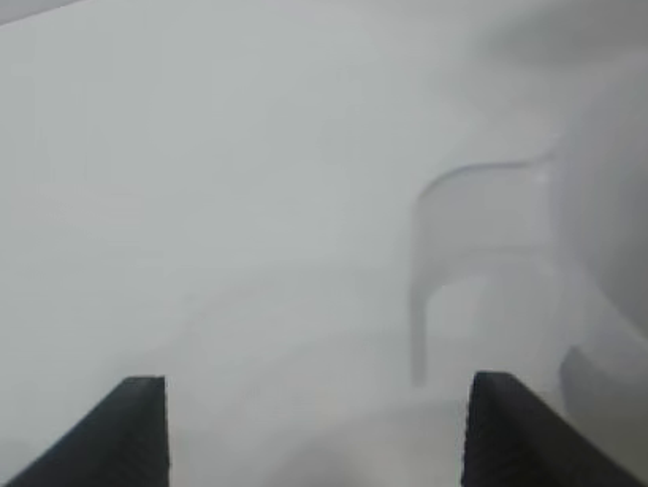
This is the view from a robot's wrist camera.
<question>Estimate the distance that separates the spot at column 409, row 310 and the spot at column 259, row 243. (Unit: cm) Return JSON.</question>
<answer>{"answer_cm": 4.7}</answer>
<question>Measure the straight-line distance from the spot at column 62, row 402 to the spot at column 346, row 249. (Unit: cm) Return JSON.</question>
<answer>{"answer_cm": 8.2}</answer>
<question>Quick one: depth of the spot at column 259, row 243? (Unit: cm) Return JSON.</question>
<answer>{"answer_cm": 22.3}</answer>
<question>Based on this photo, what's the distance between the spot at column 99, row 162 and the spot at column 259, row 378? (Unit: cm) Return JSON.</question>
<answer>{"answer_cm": 9.9}</answer>
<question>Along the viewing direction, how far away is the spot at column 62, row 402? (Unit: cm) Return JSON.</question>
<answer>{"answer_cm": 19.5}</answer>
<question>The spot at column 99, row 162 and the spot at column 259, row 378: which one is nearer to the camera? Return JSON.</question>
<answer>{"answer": "spot at column 259, row 378"}</answer>
